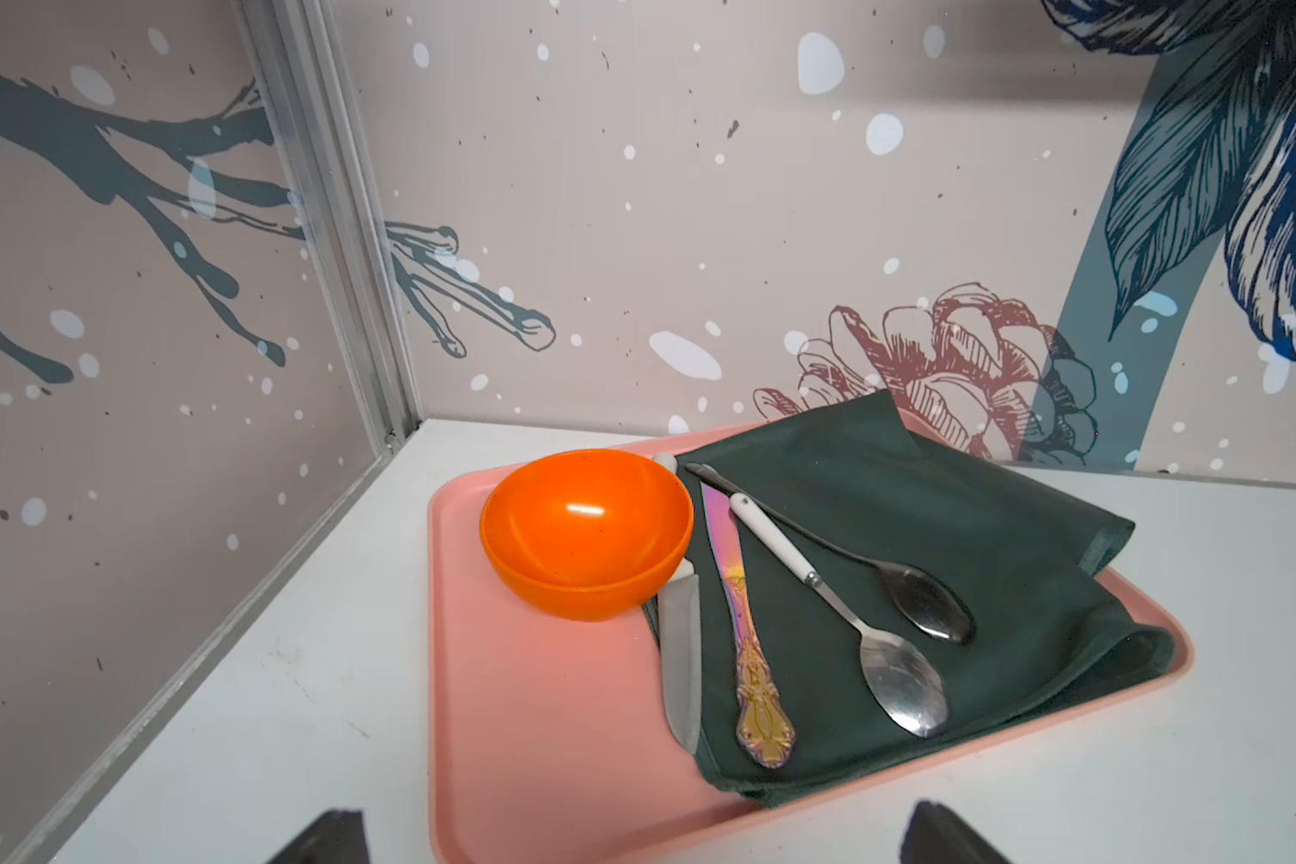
> Is the orange bowl's width under 20 cm? Reply YES or NO.
YES
> What's the length of the vector from the pink tray located at x=535, y=758 to the orange bowl located at x=585, y=531? Use a full sentence.
The segment joining the pink tray and the orange bowl has a length of 11.7 cm.
> Do you think the orange bowl or the pink tray is closer to the camera? Use a full sentence.
For the orange bowl versus the pink tray, closer to the camera is the pink tray.
